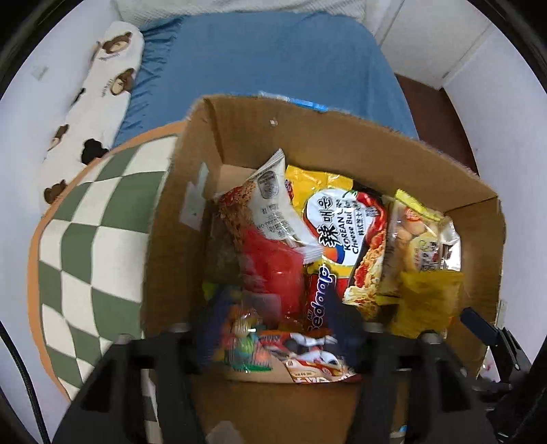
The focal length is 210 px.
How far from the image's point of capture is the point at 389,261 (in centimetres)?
19.9

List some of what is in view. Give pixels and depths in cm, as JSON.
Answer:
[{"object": "blurred candy bag", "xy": [244, 338], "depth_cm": 16.8}, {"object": "blue bed", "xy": [274, 58], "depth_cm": 63.5}, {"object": "checked rug", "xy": [96, 239], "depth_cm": 18.4}, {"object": "noodle pack", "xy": [345, 232], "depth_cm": 18.4}, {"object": "cardboard box", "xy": [342, 137], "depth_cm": 14.2}]

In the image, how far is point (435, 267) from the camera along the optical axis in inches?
6.98

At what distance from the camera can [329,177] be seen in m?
0.198

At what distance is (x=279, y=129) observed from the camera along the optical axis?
0.145 meters

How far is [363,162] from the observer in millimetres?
170

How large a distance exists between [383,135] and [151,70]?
1.027m

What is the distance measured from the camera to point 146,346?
0.062 metres

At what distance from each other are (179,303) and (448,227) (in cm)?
28.8

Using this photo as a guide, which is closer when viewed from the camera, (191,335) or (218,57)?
(191,335)

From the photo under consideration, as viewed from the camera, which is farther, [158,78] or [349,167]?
[158,78]

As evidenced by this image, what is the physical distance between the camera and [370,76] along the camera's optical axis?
25.00 inches

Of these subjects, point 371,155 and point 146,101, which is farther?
point 146,101

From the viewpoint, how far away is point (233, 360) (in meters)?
0.172

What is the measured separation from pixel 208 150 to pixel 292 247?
0.104 metres

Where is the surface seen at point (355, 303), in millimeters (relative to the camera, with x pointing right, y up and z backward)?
(75, -68, -178)

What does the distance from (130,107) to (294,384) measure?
0.998 m

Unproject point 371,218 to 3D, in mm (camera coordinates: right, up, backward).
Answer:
(96, 12, -192)
